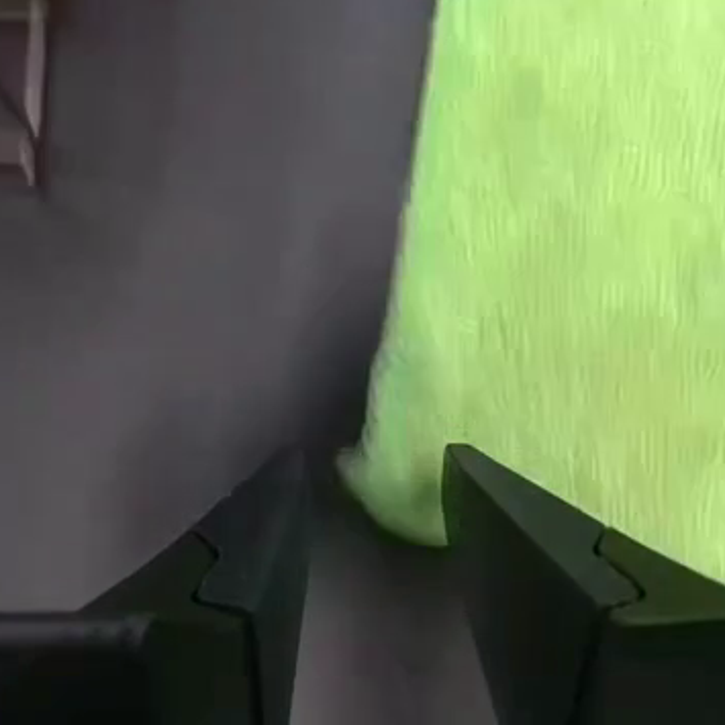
end effector aim correction toward the green cloth located at (677, 327) (cm): right by 5.5 / up by 2.1
the green cloth located at (677, 327) approach depth from the jaw tips (cm): 1.7
